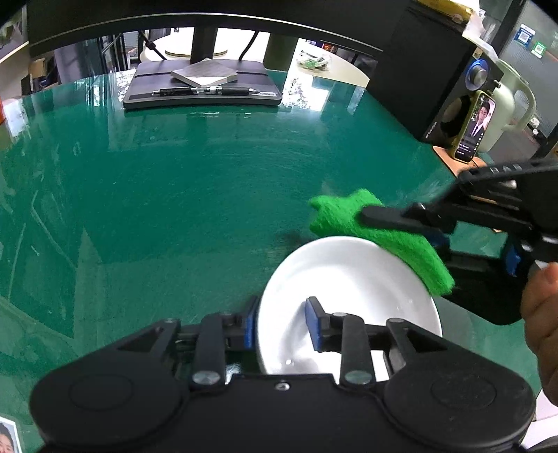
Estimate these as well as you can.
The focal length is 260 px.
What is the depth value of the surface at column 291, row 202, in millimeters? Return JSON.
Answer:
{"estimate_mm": 239}
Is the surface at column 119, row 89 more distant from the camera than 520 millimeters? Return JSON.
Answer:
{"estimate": false}
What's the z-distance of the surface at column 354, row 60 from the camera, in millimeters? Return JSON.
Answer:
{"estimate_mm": 2187}
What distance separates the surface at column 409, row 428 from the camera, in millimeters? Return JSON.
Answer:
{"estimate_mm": 39}
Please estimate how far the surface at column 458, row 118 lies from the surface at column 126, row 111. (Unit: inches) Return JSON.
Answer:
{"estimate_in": 22.9}
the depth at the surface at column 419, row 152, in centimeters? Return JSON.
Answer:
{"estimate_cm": 39.2}
